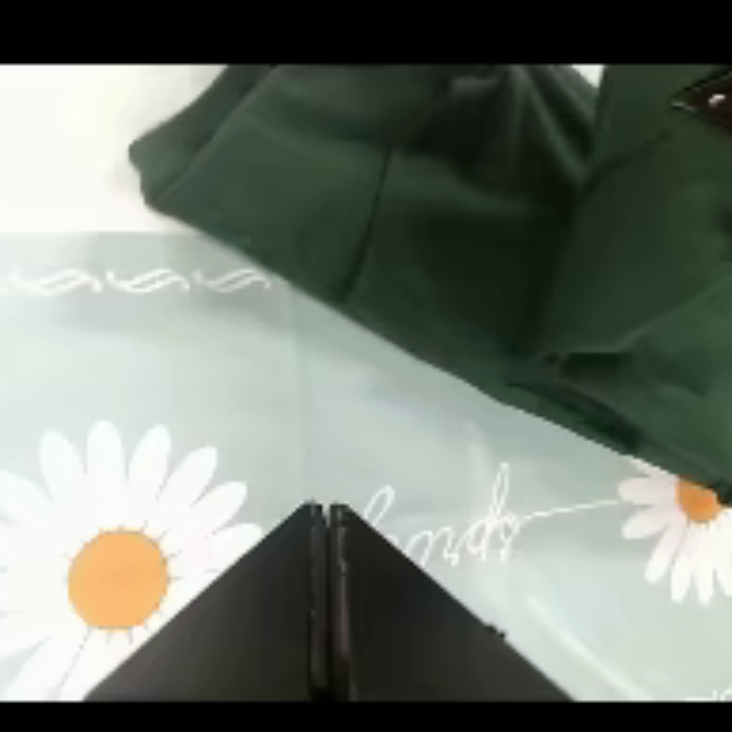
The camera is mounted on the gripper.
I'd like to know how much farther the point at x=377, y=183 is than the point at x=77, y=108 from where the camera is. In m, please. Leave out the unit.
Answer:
0.060
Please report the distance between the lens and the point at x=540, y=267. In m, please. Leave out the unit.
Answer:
0.442
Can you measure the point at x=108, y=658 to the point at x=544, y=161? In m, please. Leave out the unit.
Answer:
0.297
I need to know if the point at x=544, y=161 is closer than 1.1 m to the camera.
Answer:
yes
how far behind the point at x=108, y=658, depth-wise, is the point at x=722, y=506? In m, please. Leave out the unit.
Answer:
0.163
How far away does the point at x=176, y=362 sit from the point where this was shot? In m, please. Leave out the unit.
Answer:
0.354
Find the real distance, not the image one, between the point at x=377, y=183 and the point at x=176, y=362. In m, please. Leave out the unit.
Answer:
0.121
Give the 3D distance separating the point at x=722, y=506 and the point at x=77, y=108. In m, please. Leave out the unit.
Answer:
0.381
